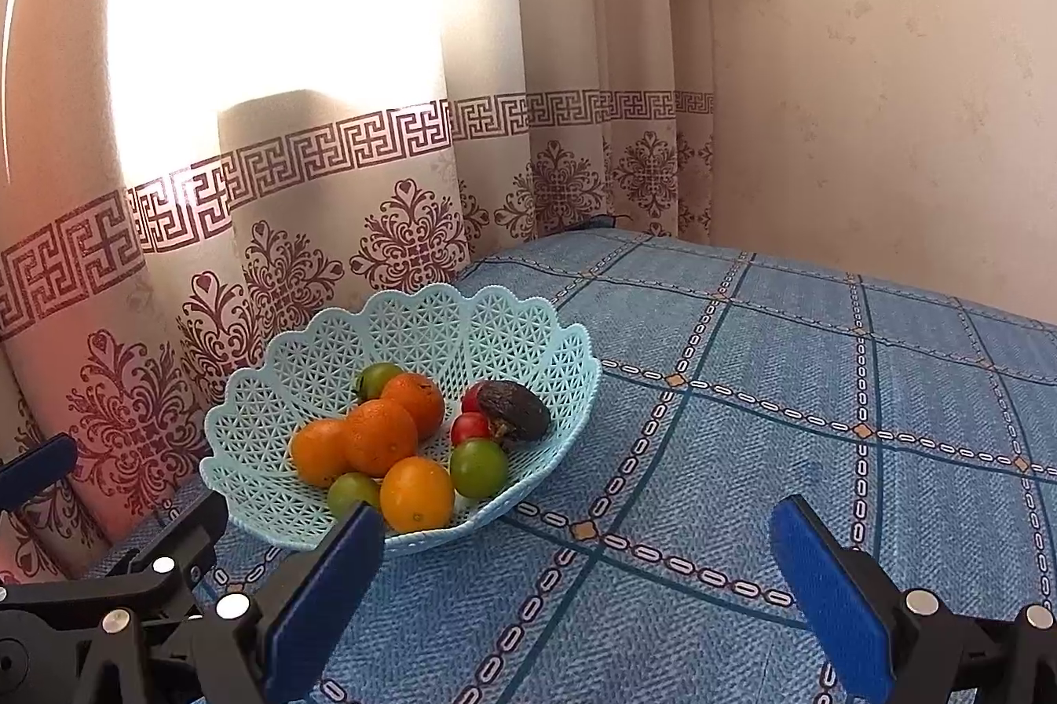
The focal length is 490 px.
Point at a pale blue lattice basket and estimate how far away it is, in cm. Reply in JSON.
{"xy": [452, 337], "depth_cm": 32.5}
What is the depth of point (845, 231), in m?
0.97
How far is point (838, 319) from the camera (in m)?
0.38
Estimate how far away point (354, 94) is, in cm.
35.8
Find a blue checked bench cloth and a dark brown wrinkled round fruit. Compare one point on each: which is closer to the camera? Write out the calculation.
Blue checked bench cloth: pixel (565, 677), depth ≈ 15.8 cm
Dark brown wrinkled round fruit: pixel (517, 415), depth ≈ 23.3 cm
Comparison: 15.8 < 23.3
Closer to the camera: blue checked bench cloth
